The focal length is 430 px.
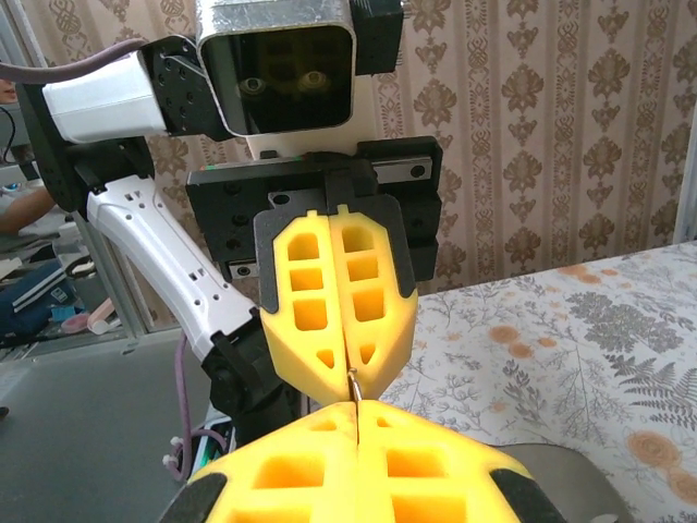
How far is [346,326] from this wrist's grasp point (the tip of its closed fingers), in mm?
40

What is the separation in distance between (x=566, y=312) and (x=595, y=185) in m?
0.280

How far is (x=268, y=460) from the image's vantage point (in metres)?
0.069

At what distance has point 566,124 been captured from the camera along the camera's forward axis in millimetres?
696

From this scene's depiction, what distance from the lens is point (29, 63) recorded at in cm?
56.7

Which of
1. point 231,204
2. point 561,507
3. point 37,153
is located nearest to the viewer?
point 231,204

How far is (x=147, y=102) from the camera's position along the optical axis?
0.297 meters

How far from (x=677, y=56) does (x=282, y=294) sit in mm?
832

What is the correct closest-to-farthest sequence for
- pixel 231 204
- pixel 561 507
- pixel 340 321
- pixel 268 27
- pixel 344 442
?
1. pixel 344 442
2. pixel 268 27
3. pixel 340 321
4. pixel 231 204
5. pixel 561 507

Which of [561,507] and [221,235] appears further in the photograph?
[561,507]

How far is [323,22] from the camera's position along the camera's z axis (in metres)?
0.111

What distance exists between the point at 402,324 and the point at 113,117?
1.047ft

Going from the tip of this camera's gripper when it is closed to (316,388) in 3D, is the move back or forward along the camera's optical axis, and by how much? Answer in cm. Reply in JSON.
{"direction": "forward", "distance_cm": 3.4}

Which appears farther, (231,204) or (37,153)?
(37,153)

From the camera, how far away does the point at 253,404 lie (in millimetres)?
393

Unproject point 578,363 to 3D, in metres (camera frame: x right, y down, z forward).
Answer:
(0.272, 0.122, 0.505)

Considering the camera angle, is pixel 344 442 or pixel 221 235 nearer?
pixel 344 442

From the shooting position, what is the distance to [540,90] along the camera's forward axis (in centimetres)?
67.0

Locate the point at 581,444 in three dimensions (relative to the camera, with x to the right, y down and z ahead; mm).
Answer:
(222, 177, 408)

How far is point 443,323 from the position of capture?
62.9 centimetres

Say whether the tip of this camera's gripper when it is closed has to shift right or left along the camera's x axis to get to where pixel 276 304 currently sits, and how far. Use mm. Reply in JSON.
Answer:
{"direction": "left", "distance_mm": 25}

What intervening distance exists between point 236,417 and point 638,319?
521 millimetres

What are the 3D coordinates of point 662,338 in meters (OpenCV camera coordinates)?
(0.385, 0.095, 0.521)

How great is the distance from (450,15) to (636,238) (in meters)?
0.535

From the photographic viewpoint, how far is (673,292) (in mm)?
603

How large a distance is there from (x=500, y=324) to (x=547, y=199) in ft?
0.913

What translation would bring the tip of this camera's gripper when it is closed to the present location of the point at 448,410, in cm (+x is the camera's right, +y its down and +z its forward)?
(10.7, 13.1, 38.2)
